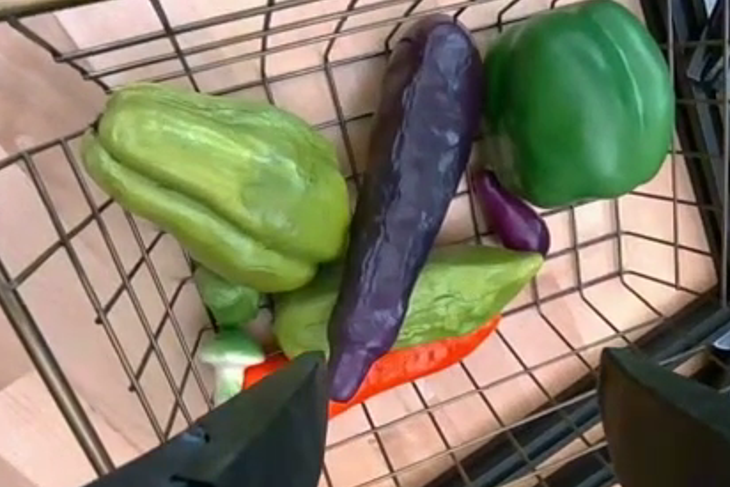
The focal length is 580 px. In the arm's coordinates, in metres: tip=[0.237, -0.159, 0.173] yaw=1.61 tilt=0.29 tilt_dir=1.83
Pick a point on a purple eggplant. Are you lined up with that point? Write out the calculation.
Purple eggplant: pixel (429, 112)
Spot straight below the gripper: (335, 233)
Offset right in the image ~ 0.040 m
Offset up in the image ~ 0.047 m
Image right, in the arm's axes = (cos(yaw), sin(yaw)) = (cos(1.61), sin(1.61)) = (-0.039, 0.999)
Image up, in the arm's axes = (-sin(yaw), cos(yaw)) = (-0.999, -0.039)
Move = offset right * image right + offset up * image up = 0.040 * (-0.039, 0.999) + 0.047 * (-0.999, -0.039) = (-0.049, 0.038) m
Target = tip + move = (0.237, -0.159) + (-0.049, 0.038) = (0.188, -0.121) m
Length of the move = sqrt((-0.049)**2 + 0.038**2) = 0.062 m
Lined up (within 0.02 m)? 0.062 >= 0.02, so no
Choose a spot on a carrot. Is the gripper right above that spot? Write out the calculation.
Carrot: pixel (413, 362)
Spot straight below the gripper: (335, 233)
Offset right in the image ~ 0.043 m
Offset up in the image ~ -0.075 m
Image right, in the arm's axes = (cos(yaw), sin(yaw)) = (cos(1.61), sin(1.61)) = (-0.039, 0.999)
Image up, in the arm's axes = (-sin(yaw), cos(yaw)) = (-0.999, -0.039)
Move = offset right * image right + offset up * image up = 0.043 * (-0.039, 0.999) + (-0.075) * (-0.999, -0.039) = (0.073, 0.046) m
Target = tip + move = (0.237, -0.159) + (0.073, 0.046) = (0.310, -0.113) m
Length of the move = sqrt(0.073**2 + 0.046**2) = 0.086 m
Lined up (within 0.02 m)? 0.086 >= 0.02, so no
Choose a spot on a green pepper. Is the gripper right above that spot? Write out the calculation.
Green pepper: pixel (578, 114)
Spot straight below the gripper: (335, 233)
Offset right in the image ~ 0.094 m
Offset up in the image ~ 0.047 m
Image right, in the arm's axes = (cos(yaw), sin(yaw)) = (cos(1.61), sin(1.61)) = (-0.039, 0.999)
Image up, in the arm's axes = (-sin(yaw), cos(yaw)) = (-0.999, -0.039)
Move = offset right * image right + offset up * image up = 0.094 * (-0.039, 0.999) + 0.047 * (-0.999, -0.039) = (-0.051, 0.092) m
Target = tip + move = (0.237, -0.159) + (-0.051, 0.092) = (0.186, -0.067) m
Length of the move = sqrt((-0.051)**2 + 0.092**2) = 0.105 m
Lined up (within 0.02 m)? 0.105 >= 0.02, so no
